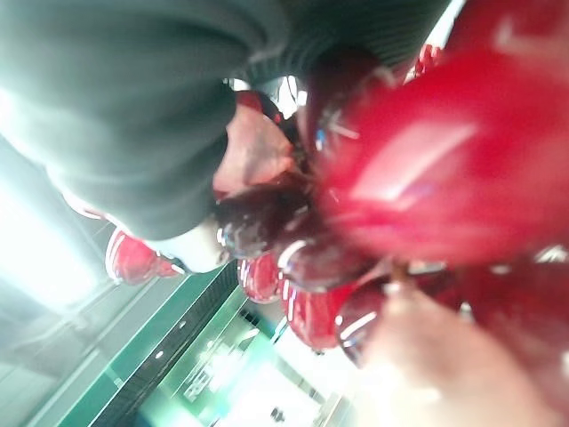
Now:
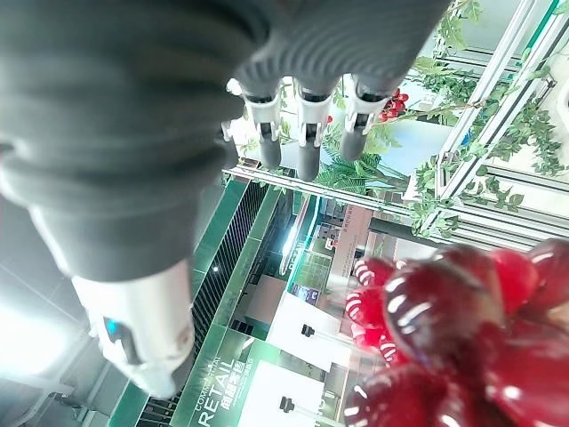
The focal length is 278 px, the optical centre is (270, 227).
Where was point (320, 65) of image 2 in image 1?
moved
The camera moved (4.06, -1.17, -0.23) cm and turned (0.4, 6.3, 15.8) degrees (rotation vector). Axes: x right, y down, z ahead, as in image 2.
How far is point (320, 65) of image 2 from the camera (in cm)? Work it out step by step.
Same point in image 1: it moved, so can't triangulate
Depth by eye ≈ 7.5 cm
